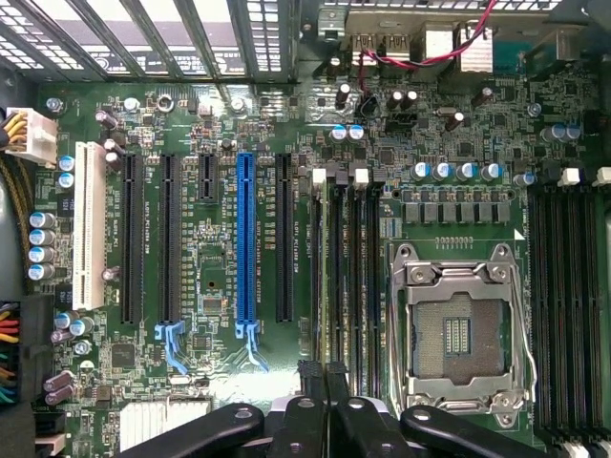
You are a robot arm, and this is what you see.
dist the bare processor socket located at (458,329) to the spot at pixel (229,369), in mm? -> 128 mm
camera to the bare processor socket located at (458,329) distance pls
Report lengths in mm. -> 207 mm
How far off is the spot at pixel (117,180) from whoever took this picture, in mm? -> 205 mm
Give me the depth of the spot at pixel (474,309). Report lengths in mm. -> 207 mm
The spot at pixel (196,52) is how far from the camera, in mm? -> 183 mm
From where this photo was taken, how far away is the spot at pixel (229,369), in mm? -> 204 mm
How far does the spot at pixel (508,196) lie from the point of view of this shot, in mm? -> 214 mm
Tell me how far it is between the spot at pixel (474,309) and the spot at pixel (196,52). Report lengths in mm. -> 199 mm
